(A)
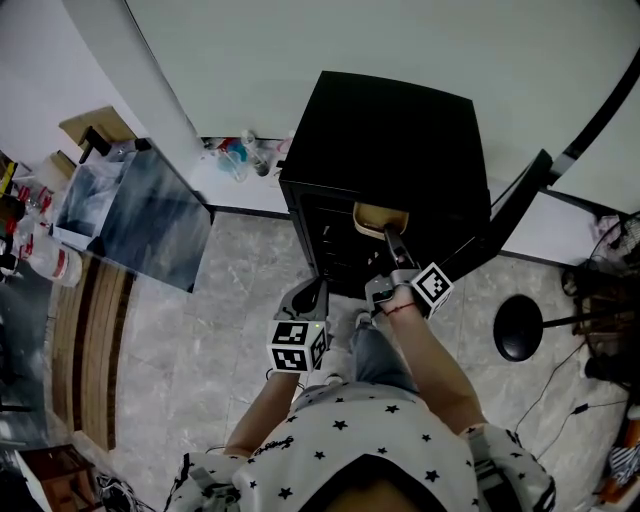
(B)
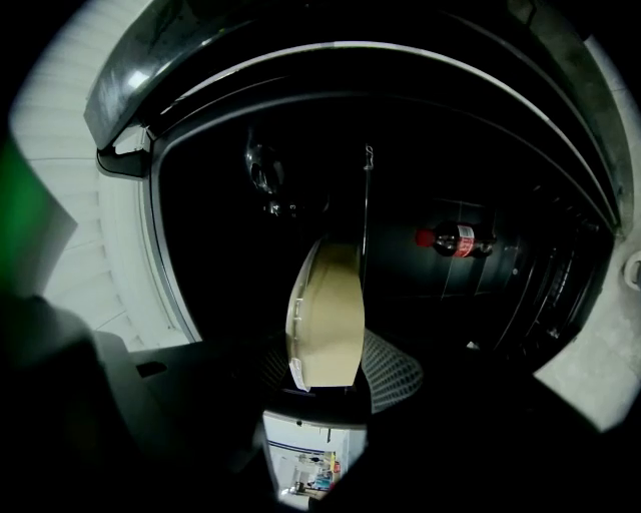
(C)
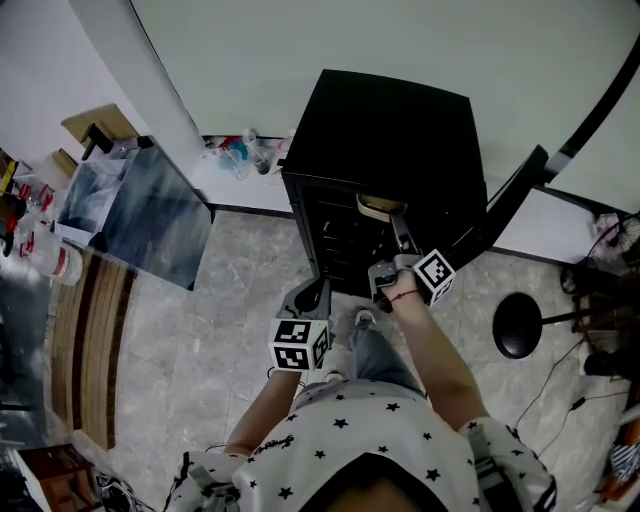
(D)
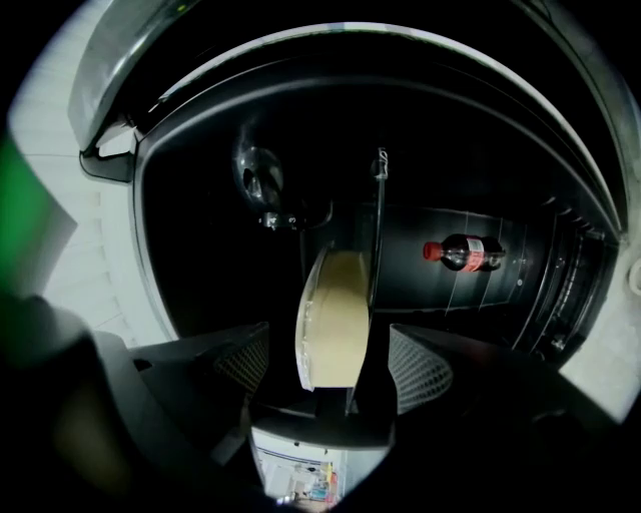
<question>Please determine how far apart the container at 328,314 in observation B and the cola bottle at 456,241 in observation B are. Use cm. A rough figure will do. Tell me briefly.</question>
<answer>Somewhere around 24 cm.</answer>
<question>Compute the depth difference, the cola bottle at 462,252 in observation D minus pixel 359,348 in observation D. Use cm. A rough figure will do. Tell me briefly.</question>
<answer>Around 9 cm deeper.</answer>
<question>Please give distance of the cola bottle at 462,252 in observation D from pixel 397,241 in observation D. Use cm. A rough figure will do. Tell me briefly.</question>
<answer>About 14 cm apart.</answer>
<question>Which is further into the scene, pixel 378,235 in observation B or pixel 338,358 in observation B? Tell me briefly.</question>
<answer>It would be pixel 378,235 in observation B.</answer>
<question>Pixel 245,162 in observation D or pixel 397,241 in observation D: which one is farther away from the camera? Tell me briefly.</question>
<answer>Pixel 397,241 in observation D is further.</answer>
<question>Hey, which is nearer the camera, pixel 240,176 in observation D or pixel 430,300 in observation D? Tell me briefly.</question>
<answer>Pixel 240,176 in observation D is nearer.</answer>
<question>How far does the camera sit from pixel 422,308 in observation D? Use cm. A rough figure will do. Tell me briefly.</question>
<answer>Around 35 cm.</answer>
